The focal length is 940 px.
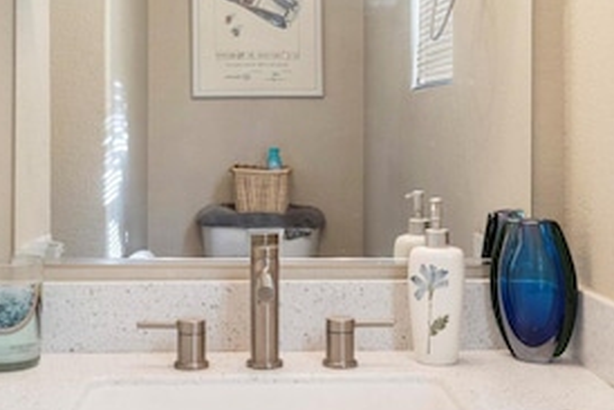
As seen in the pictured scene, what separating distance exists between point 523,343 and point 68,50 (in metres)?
0.78

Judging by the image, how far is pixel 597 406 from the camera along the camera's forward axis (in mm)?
1146

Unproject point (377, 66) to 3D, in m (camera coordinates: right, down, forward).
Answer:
(0.11, -0.21, 1.43)

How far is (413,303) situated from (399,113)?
12.0 inches

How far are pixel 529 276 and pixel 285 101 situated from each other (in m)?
0.44

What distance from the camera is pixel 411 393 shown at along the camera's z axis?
125 cm

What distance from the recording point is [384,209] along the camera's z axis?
1.43 m

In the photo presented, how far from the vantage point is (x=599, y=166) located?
50.0 inches

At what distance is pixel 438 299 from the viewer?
4.26 feet

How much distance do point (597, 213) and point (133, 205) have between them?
0.66 meters

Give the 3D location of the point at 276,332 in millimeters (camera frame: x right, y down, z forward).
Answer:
(-42, 172, 1289)

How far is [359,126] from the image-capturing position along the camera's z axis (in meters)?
1.43

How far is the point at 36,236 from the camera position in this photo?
4.51 feet

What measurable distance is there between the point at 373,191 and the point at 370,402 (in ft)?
1.10

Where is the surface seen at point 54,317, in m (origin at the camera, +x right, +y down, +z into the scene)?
(-0.37, 0.16, 1.36)

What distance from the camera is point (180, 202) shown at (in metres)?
1.42

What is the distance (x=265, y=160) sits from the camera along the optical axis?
1.43 m

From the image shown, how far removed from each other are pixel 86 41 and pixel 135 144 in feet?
0.56
